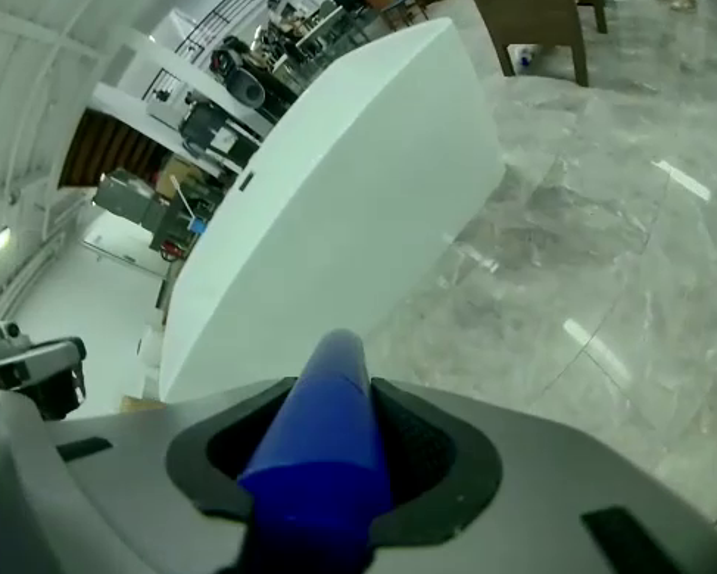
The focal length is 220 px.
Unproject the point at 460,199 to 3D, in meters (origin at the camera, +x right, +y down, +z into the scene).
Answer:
(0.334, -0.278, 0.665)

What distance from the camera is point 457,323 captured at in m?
0.682

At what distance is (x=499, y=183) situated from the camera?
72.6cm

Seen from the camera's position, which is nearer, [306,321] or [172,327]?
[306,321]

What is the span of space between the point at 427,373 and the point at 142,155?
497.6 centimetres

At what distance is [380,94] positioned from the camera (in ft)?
1.172

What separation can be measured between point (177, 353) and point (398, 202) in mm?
793

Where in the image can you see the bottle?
[320,448]

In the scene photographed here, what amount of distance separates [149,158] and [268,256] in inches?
179.03

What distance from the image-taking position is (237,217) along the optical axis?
660 millimetres

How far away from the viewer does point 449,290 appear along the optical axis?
0.733 meters

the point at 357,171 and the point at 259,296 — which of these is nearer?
the point at 357,171

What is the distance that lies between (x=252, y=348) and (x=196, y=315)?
19.3 centimetres

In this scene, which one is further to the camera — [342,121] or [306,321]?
[306,321]

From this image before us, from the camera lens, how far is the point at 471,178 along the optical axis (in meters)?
0.639

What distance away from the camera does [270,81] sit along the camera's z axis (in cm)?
169.7

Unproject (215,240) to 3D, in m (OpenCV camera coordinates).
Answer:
(-0.550, -0.175, 0.745)

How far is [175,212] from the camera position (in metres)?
2.077
